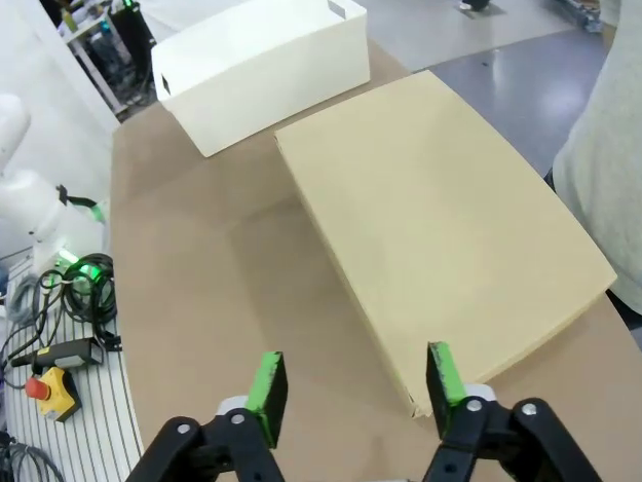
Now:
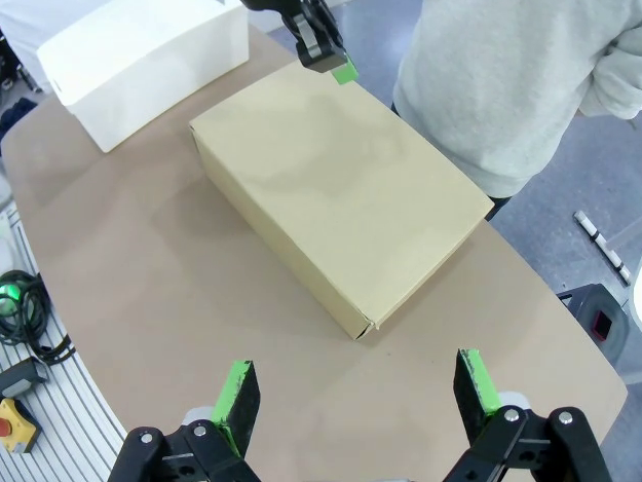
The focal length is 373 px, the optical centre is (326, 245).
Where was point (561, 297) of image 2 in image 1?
out of view
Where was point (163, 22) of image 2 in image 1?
[285, 34]
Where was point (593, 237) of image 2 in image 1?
out of view
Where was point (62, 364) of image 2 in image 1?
[119, 353]
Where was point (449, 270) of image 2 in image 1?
[553, 357]
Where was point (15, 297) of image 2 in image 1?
[93, 279]
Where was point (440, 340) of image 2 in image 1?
hidden
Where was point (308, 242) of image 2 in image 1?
[370, 289]
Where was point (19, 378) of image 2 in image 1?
[73, 353]
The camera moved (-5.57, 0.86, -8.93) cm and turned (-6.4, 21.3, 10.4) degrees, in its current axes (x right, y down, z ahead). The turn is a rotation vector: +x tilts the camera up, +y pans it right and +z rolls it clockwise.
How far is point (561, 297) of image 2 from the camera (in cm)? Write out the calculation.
Match in image 1: out of view, so can't triangulate
Depth ≈ 122.8 cm
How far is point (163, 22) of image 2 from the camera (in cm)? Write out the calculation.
Match in image 1: (285, 34)
Lens distortion: too large to triangulate
Depth ≈ 62.6 cm
